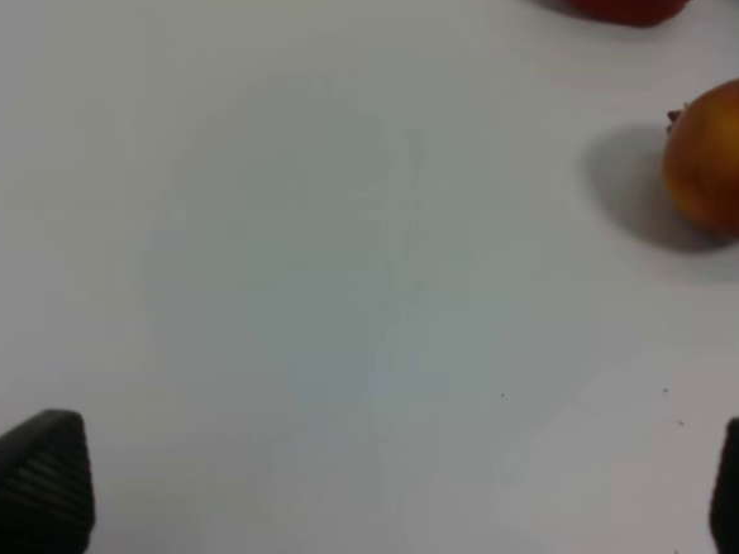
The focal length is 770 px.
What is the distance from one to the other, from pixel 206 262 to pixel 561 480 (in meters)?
0.203

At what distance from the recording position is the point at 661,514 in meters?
0.330

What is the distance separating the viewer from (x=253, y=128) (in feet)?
1.475

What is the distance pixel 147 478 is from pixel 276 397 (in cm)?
6.5

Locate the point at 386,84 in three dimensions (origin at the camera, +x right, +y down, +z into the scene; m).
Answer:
(0.010, -0.118, 0.470)

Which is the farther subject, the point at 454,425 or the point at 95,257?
the point at 95,257

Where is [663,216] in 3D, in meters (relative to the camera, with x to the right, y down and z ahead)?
(0.158, -0.032, 0.417)

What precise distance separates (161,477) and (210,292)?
3.73 inches

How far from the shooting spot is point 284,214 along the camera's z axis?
0.416 metres

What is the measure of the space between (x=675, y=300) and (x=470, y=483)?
0.144 metres

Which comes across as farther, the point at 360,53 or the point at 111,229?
the point at 360,53

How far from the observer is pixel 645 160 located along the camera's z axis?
1.439ft

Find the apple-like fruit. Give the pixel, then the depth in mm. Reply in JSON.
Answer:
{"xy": [723, 157], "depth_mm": 369}

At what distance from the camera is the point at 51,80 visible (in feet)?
1.543

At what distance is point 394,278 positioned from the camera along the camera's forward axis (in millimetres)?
395

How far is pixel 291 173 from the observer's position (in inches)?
16.98

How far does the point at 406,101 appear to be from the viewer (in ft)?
1.516

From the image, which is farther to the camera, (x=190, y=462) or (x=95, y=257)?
(x=95, y=257)
